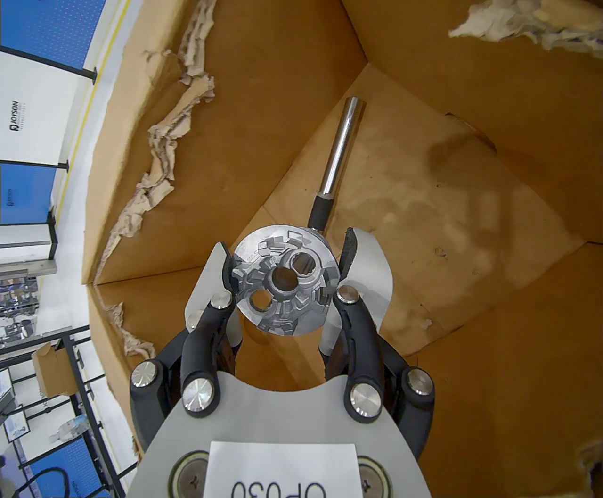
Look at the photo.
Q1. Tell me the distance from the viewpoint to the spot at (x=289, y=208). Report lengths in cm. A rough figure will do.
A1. 25 centimeters or so.

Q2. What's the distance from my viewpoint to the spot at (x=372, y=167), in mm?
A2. Estimated at 200 millimeters.

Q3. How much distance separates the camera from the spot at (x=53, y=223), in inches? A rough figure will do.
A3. The spot at (x=53, y=223) sits about 127 inches away.

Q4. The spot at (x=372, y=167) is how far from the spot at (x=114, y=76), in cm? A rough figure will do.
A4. Looks like 269 centimeters.

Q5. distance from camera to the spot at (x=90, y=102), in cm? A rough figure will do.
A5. 220 centimeters from the camera.

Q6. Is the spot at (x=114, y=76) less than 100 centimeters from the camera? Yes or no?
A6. No.

